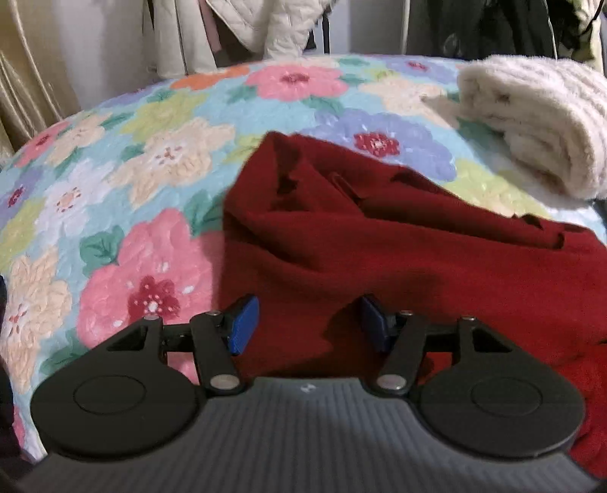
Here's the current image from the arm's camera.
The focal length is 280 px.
Question: depth of the point at <398, 194>
Tell me briefly.
Answer: The point at <398, 194> sits about 189 mm away.

Question: The point at <357, 63> — depth? Tell me briefly.
Answer: I'd estimate 440 mm.

Question: Is it the point at <237, 53> or the floral quilt at <125, 182> that's closer to the camera? Tell me briefly.
Answer: It looks like the floral quilt at <125, 182> is nearer.

Question: Judging from the image, how far is the red garment at <398, 258> from the point at <120, 293>? Tell me briefly.
Answer: The distance is about 199 mm.

Question: Camera-wise, the red garment at <398, 258> or the point at <156, 168>, which is closer? Tell me briefly.
Answer: I'd say the red garment at <398, 258>.

